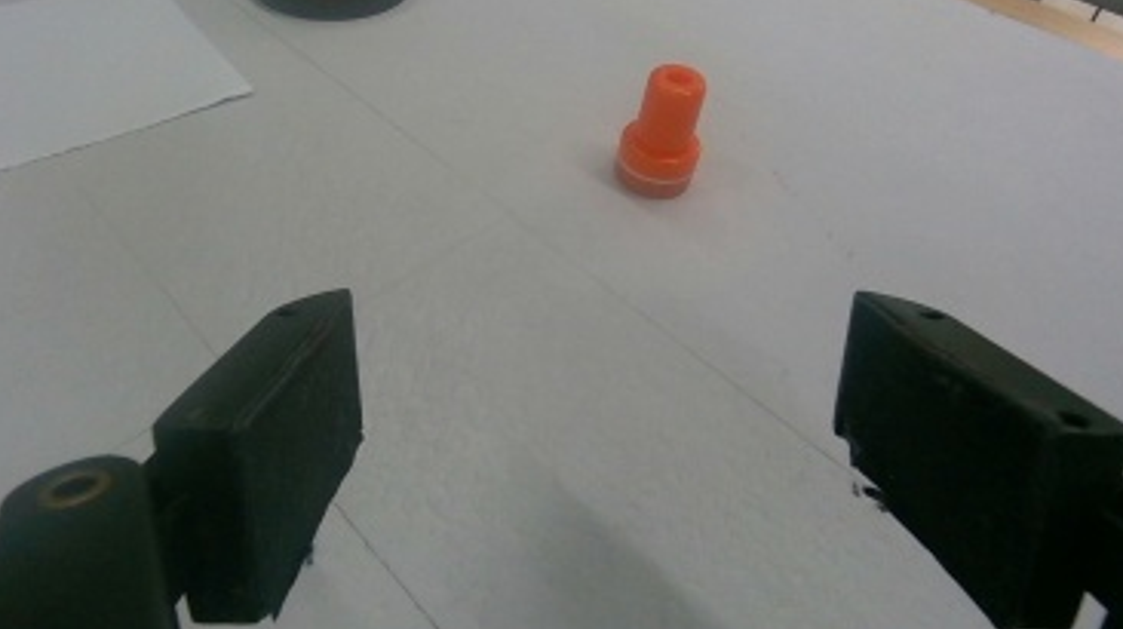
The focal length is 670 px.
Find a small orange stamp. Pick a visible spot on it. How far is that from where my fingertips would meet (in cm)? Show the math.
Where the fingertips would meet: at (591, 332), depth: about 11.2 cm
Small orange stamp: at (664, 130), depth: about 20.5 cm
Forward = object depth - fingertip depth = 20.5 - 11.2 = 9.3 cm
Right of the fingertips: about 3.0 cm
Down from the fingertips: about -5.7 cm
Straight-line distance = sqrt(forward^2 + right^2 + down^2) = sqrt(9.3^2 + 3.0^2 + (-5.7)^2) = 11.3 cm
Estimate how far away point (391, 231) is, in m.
0.199
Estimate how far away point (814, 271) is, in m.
0.205
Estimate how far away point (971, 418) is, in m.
0.072
